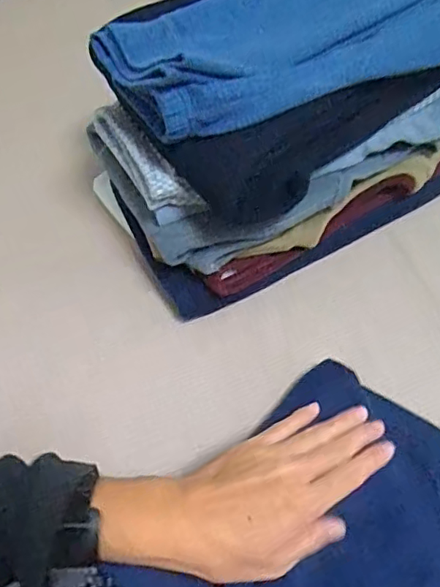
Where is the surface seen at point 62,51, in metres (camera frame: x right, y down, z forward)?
(-0.251, -0.387, 0.928)

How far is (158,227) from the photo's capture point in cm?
51.9

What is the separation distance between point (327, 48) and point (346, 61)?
20 millimetres

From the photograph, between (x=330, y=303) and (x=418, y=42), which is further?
(x=330, y=303)

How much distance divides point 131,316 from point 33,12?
598 millimetres

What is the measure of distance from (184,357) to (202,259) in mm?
102

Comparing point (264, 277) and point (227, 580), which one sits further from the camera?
point (264, 277)

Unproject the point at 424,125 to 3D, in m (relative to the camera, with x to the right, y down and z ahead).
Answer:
(0.194, -0.160, 0.537)

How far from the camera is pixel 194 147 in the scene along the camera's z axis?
1.485 feet

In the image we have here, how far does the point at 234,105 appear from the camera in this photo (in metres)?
0.43

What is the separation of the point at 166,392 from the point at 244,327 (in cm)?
9.6

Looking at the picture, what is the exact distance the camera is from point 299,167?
1.569 ft

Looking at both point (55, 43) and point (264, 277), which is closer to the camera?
point (264, 277)

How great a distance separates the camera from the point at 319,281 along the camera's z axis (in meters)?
0.57

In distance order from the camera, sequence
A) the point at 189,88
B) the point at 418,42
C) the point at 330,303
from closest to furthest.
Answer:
the point at 189,88 < the point at 418,42 < the point at 330,303

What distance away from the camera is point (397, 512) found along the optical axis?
0.44m

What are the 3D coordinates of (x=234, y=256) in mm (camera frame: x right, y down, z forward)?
(14, -34, 531)

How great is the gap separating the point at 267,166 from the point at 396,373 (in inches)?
9.38

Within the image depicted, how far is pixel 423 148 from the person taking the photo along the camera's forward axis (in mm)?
553

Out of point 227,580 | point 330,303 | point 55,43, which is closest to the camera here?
point 227,580

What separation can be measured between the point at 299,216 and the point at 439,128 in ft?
0.56

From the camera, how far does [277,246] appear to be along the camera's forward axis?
1.776 ft

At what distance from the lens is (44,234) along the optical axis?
96.9cm
